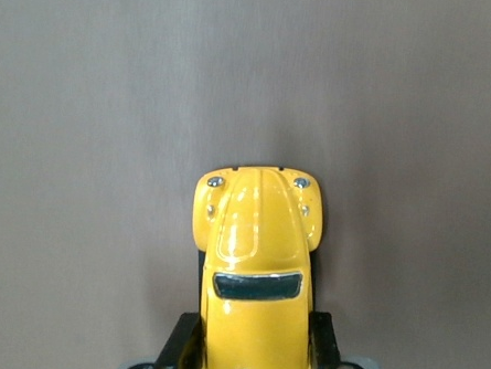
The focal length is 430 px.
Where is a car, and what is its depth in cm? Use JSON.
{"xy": [254, 295], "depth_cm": 14.5}
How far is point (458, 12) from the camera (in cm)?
16.4
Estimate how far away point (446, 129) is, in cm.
16.8
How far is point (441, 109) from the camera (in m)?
0.17
